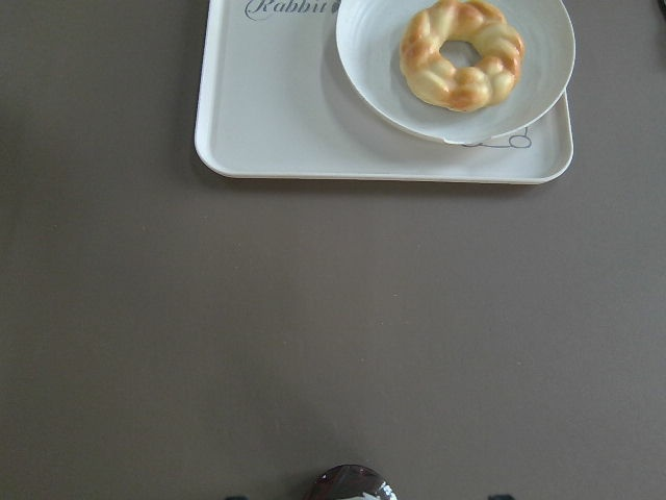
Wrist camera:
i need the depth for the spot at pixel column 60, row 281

about 368 mm

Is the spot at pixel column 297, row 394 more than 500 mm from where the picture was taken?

no

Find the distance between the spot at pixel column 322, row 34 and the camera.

about 430 mm

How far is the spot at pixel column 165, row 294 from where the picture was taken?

about 366 mm

